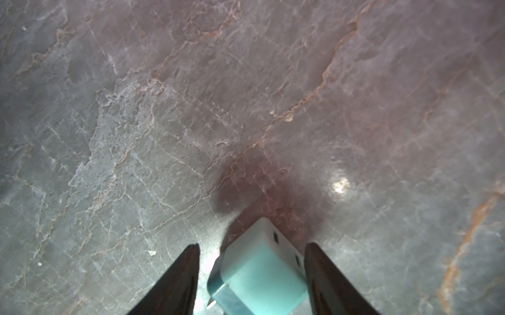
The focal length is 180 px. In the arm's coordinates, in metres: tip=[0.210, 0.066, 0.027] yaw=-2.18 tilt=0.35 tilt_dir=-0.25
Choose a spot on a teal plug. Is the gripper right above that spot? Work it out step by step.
Teal plug: pixel (259, 274)
Spot straight below the gripper: (250, 255)
Offset right in the picture ≈ 0.005 m
Offset up in the picture ≈ -0.002 m
Picture right, in the arm's axes = (cos(yaw), sin(yaw)) = (cos(-2.18), sin(-2.18)) = (-0.572, -0.820)
Picture up, in the arm's axes = (-sin(yaw), cos(yaw)) = (0.820, -0.572)
Move = offset right × picture right + offset up × picture up = 0.005 × (-0.572, -0.820) + (-0.002) × (0.820, -0.572) = (-0.004, -0.003) m
Goal = tip + move = (0.210, 0.066) + (-0.004, -0.003) = (0.206, 0.063) m
Distance to move = √((-0.004)² + (-0.003)²) = 0.005 m
Lined up (within 0.02 m)? 0.005 < 0.02, so yes
